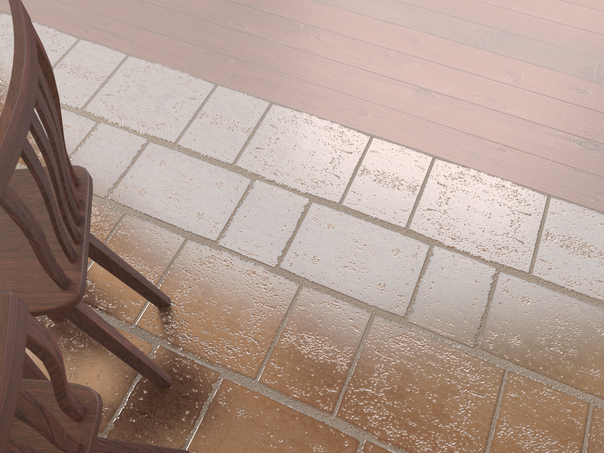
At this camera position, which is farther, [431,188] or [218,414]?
[431,188]

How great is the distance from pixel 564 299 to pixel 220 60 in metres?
1.95

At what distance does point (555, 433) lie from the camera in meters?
1.80

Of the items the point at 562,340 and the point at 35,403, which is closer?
the point at 35,403

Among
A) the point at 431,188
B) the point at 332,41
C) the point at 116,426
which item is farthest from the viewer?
the point at 332,41

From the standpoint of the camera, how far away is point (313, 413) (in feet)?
6.01

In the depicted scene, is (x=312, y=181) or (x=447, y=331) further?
(x=312, y=181)

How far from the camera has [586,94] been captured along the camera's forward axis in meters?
2.57

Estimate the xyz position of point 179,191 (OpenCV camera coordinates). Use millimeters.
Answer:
(-538, -153, 2288)

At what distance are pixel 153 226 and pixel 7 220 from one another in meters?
0.98

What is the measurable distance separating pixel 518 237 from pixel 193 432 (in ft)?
4.87

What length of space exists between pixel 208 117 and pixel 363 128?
74cm

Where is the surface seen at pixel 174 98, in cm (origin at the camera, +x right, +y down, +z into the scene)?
(-62, -62, 256)

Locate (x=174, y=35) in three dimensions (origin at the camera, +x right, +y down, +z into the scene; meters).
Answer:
(-0.68, -1.01, 2.78)

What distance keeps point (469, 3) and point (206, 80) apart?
153cm

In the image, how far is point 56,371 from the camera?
790mm

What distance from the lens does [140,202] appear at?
7.41 ft

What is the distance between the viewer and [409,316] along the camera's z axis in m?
2.01

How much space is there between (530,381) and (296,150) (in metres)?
1.35

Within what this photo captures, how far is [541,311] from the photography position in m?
2.02

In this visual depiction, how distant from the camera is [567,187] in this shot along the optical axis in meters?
2.30

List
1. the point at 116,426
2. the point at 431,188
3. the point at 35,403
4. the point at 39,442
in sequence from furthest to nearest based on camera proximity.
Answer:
the point at 431,188 → the point at 116,426 → the point at 39,442 → the point at 35,403

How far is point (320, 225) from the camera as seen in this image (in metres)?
2.21
